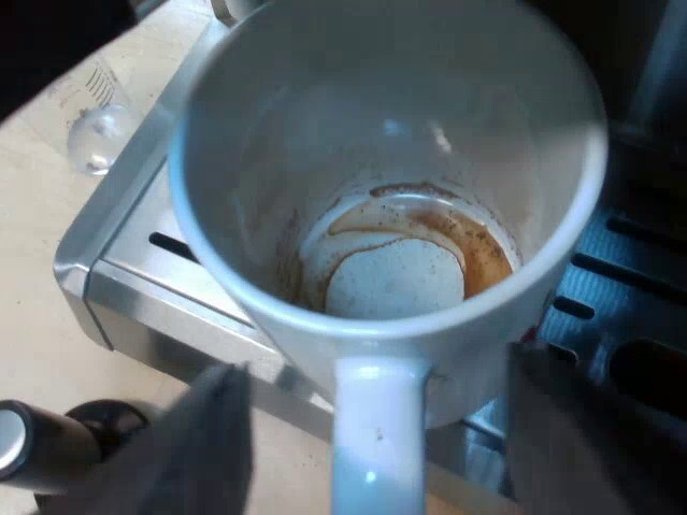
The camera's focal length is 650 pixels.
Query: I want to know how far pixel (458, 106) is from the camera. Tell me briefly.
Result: Pixel (458, 106) is at a depth of 16.6 cm.
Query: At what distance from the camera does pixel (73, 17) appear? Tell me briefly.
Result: Along the camera's viewing axis, pixel (73, 17) is 8.9 cm out.
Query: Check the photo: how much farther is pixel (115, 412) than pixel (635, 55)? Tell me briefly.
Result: Measured from the camera, pixel (115, 412) sits behind pixel (635, 55) by 6.6 cm.
